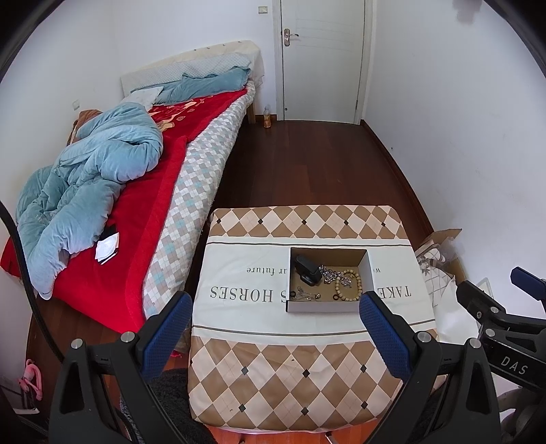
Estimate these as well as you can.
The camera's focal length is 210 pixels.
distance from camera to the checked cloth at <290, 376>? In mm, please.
approx. 338 millimeters
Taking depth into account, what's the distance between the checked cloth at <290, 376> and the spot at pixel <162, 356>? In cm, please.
approx. 35.9 centimeters
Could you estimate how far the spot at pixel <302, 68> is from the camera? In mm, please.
approx. 1573 millimeters
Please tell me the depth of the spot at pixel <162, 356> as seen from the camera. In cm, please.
approx. 7.0 centimeters
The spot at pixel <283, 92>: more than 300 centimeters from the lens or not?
no
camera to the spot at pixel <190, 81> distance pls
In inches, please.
approx. 57.5 inches
